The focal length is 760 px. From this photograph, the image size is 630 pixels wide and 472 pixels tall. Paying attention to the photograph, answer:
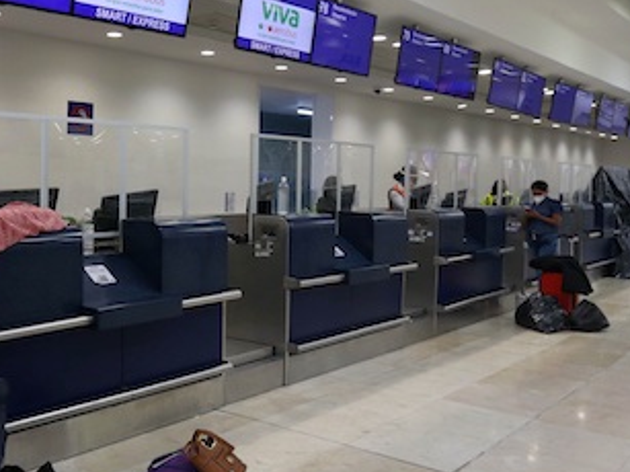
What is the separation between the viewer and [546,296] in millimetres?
8762

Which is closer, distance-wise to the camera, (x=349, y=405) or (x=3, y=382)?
(x=3, y=382)

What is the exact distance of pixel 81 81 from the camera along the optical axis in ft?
30.4

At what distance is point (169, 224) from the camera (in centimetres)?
466

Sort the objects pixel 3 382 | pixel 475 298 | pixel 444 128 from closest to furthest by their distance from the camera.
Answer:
pixel 3 382, pixel 475 298, pixel 444 128

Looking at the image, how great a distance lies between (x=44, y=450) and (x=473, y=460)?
7.67 ft

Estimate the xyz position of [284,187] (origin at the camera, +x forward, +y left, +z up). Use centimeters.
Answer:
(626, 27, 40)

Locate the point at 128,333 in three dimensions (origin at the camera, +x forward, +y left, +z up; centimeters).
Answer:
(447, 112, -59)

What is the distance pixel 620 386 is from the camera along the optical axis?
20.6ft

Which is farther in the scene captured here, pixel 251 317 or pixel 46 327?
pixel 251 317

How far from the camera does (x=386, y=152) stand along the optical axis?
1503 centimetres

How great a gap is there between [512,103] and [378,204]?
509 centimetres

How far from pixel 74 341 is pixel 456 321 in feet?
17.1

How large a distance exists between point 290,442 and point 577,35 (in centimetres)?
906

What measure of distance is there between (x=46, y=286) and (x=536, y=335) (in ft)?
18.9

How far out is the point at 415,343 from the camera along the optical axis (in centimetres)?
755

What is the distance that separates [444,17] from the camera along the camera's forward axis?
7.81 m

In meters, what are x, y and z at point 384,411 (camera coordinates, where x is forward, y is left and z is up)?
(5.31, -0.44, -1.17)

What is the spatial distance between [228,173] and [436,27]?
456 cm

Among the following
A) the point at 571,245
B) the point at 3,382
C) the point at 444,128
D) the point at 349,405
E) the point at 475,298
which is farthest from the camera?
the point at 444,128

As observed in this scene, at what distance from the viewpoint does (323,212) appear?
277 inches

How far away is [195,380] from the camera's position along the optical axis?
490 cm

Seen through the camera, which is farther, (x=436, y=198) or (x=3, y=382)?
(x=436, y=198)
